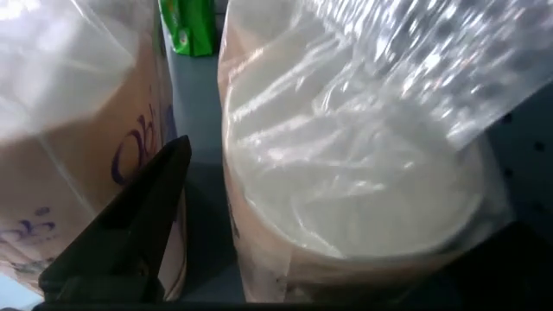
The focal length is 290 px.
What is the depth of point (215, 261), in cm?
23.1
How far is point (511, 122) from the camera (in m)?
0.178
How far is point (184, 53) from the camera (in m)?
0.447
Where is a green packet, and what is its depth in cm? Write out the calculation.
Location: (188, 14)
Opposite edges: (168, 28), (215, 28)
Size in pixels = 215 − 168 = 47 px
True size ≈ 6.8 cm
Distance from the camera = focal length × true size / size in pixels = 290 × 6.8 / 47 = 42.0 cm
